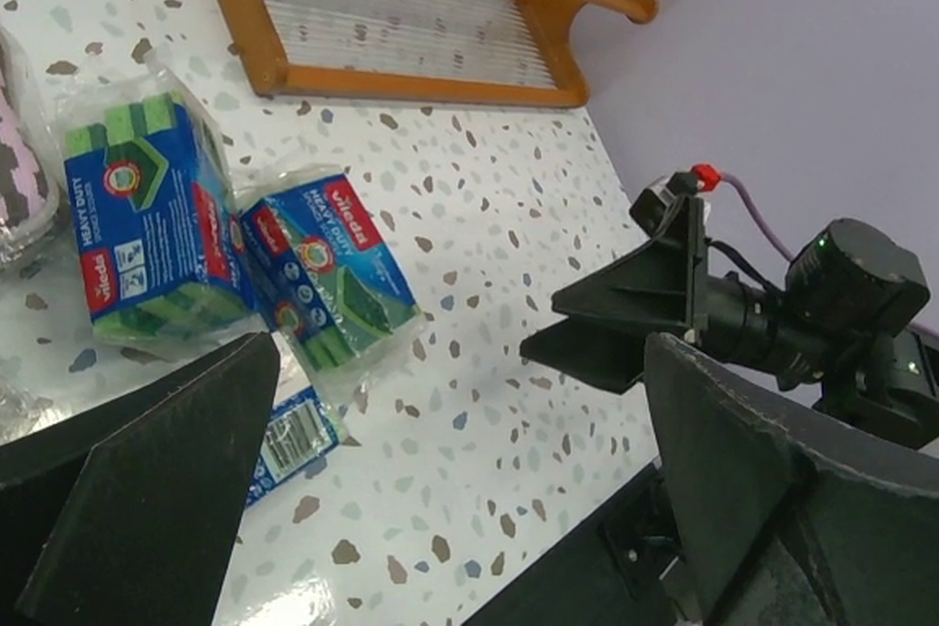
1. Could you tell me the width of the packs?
Around 85 millimeters.
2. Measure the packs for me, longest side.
Around 149 millimeters.
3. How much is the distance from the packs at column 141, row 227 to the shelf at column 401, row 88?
Around 327 millimeters.
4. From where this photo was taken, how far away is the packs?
Around 316 millimeters.
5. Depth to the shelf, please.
Around 599 millimeters.
